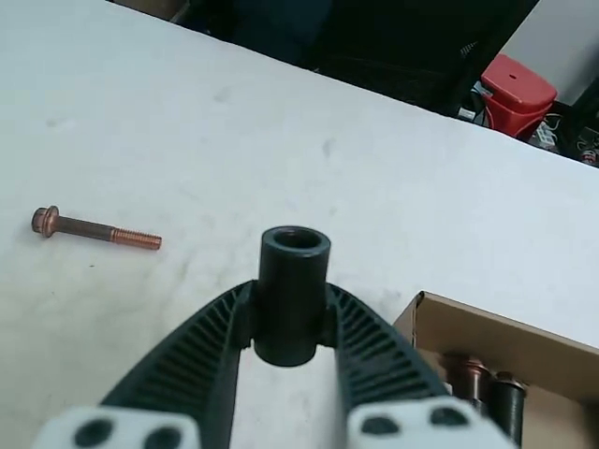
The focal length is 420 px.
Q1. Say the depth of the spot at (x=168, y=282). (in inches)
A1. About 10.4 inches from the camera.

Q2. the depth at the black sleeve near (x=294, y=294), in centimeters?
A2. It's about 12.0 centimeters away.

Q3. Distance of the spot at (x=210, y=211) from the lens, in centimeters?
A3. The camera is 30.8 centimeters from the spot at (x=210, y=211).

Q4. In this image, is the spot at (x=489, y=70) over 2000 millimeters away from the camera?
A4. no

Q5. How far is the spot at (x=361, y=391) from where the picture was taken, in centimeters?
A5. The spot at (x=361, y=391) sits about 8.5 centimeters away.

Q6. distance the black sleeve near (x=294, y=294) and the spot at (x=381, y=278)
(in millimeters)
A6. About 193 millimeters apart.

